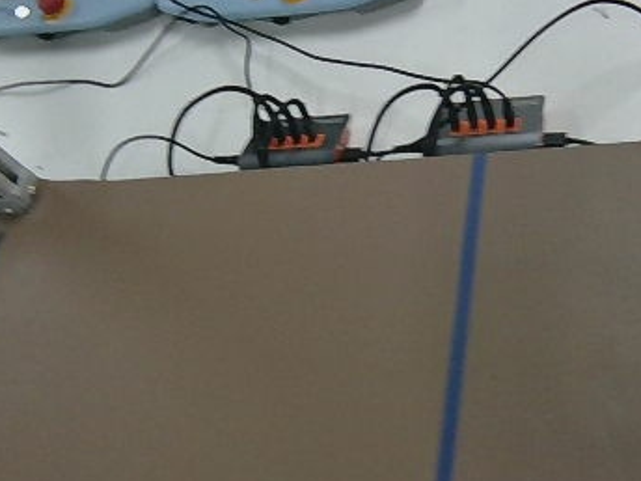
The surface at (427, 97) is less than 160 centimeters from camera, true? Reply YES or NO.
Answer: YES
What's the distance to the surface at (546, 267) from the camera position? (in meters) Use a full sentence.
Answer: The distance between the lens and the surface at (546, 267) is 0.536 meters.
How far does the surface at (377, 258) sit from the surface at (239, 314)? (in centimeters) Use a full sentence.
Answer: The real-world distance between the surface at (239, 314) and the surface at (377, 258) is approximately 10.4 centimeters.
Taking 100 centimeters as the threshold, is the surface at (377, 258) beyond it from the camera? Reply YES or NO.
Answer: NO
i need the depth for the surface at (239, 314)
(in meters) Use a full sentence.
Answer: The depth of the surface at (239, 314) is 0.605 meters.
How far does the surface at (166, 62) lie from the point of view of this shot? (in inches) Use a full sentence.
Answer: The surface at (166, 62) sits 36.5 inches from the camera.
